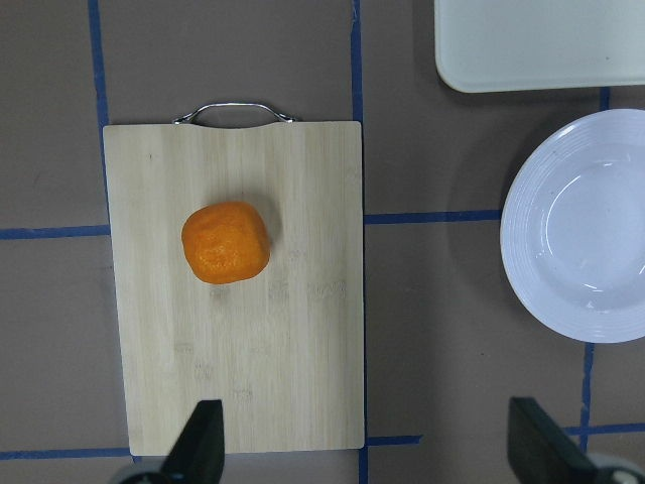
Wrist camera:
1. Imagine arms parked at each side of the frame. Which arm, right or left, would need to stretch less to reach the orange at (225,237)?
left
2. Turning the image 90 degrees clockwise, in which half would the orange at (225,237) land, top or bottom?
top
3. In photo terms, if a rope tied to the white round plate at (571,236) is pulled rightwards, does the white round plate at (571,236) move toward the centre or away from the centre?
away from the centre
